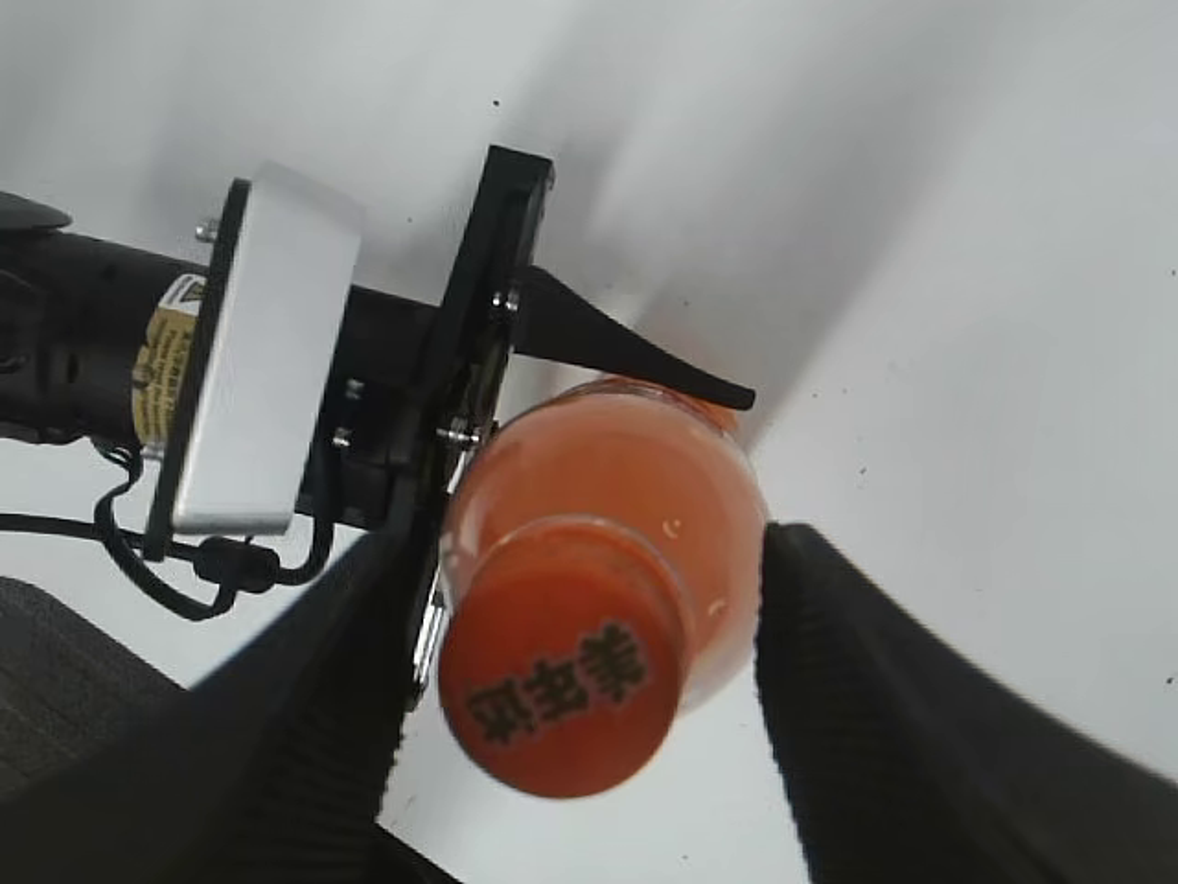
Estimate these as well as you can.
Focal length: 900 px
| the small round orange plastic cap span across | 0.028 metres |
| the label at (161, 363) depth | 0.236 metres |
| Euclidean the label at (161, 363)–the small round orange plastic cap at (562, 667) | 0.178 metres |
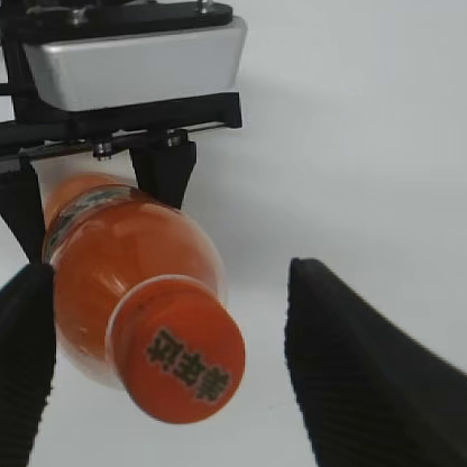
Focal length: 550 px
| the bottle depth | 0.122 metres |
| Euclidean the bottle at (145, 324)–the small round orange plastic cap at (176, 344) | 0.008 metres |
